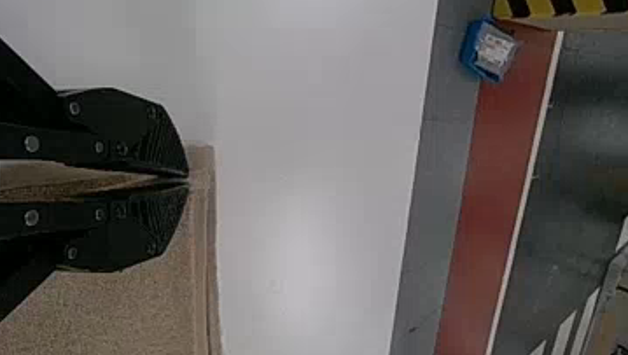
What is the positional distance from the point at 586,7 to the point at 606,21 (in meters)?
0.28

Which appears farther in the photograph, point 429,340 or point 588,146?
point 588,146

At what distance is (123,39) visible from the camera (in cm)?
21.7

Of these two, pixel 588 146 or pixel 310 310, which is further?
pixel 588 146

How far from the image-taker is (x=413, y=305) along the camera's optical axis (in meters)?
2.12

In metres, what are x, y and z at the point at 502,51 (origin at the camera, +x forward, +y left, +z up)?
(1.765, -0.884, 0.590)

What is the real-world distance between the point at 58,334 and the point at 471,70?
1.97 m

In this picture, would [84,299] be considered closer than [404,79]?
Yes

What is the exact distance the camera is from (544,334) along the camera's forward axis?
4.16 meters

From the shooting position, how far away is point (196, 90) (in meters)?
0.25

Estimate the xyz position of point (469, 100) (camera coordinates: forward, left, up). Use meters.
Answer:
(1.948, -0.802, 0.397)

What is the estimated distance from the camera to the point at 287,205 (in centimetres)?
32.3

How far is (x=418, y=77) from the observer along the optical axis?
0.39 meters

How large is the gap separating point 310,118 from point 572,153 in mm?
3663

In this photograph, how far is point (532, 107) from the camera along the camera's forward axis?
2.46m

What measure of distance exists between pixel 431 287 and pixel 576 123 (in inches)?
79.67

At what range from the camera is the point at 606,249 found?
5032mm
